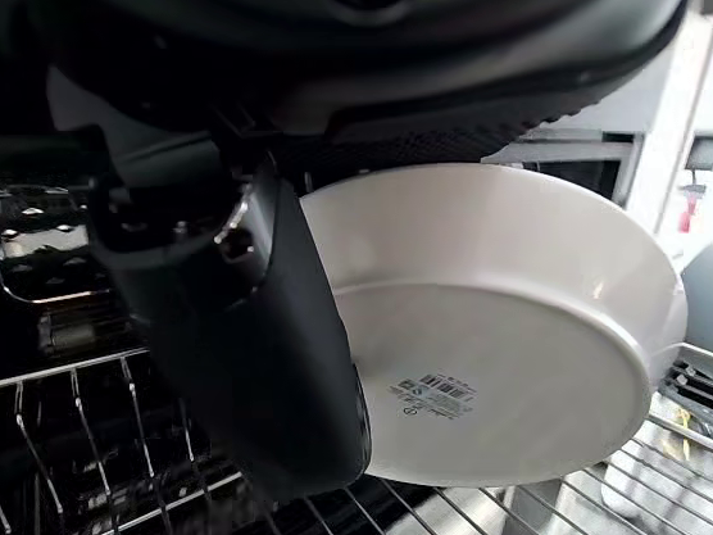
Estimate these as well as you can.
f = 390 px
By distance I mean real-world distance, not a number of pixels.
The distance of the point at <584, 348> from the point at <290, 345> is about 0.087 m.
Weighing the point at <462, 232> against the point at <290, 345> for camera distance, the nearer is the point at <290, 345>.
Of the point at <290, 468> and the point at <584, 348>, the one nearer the lens is the point at <290, 468>.
As the crow flies, the point at <278, 448> to the point at <290, 468> is 0.009 m.
The depth of the point at <210, 409> is 0.073 m.
The depth of the point at <343, 433> is 0.088 m.
From the viewpoint of this photo, the point at <278, 448> is 0.081 m away.
